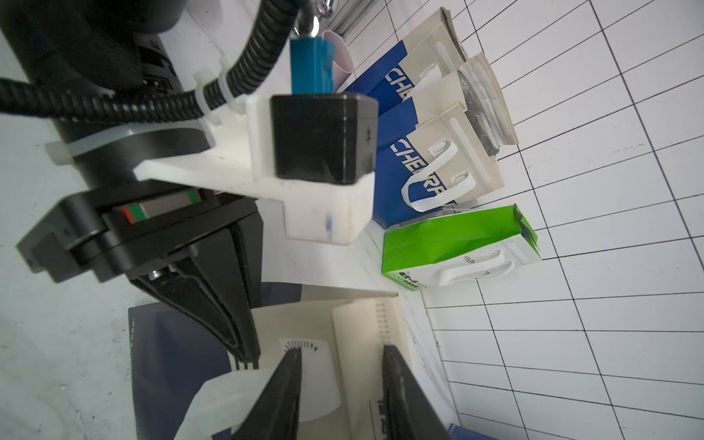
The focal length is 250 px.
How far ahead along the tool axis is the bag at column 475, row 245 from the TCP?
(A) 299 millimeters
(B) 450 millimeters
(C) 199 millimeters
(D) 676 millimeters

A

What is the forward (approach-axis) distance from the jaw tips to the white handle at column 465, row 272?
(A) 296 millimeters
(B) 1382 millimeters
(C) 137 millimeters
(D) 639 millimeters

A

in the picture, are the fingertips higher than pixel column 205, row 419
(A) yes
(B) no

A

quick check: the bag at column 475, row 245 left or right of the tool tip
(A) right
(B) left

A

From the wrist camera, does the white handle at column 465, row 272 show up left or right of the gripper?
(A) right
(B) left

A

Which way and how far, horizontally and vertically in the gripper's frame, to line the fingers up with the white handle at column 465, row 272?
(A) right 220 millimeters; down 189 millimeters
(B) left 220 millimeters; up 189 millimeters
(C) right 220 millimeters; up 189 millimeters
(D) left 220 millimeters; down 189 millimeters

A

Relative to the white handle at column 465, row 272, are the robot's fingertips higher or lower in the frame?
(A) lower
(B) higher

A

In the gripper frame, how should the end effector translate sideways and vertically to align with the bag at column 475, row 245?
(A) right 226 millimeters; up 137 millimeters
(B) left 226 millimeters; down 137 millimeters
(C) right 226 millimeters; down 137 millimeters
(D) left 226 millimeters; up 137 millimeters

C

